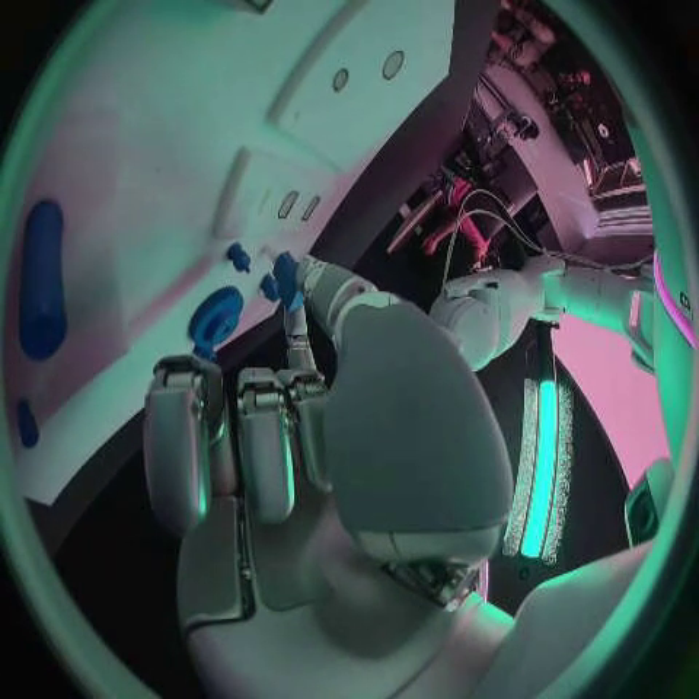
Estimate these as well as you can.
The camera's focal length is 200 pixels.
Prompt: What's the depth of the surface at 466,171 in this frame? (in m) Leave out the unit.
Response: 0.390

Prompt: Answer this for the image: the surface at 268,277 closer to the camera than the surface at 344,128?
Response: nope

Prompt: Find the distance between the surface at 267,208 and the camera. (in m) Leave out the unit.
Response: 0.125

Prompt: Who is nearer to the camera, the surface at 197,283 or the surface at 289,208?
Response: surface at 197,283

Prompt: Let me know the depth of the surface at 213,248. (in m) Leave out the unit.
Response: 0.114

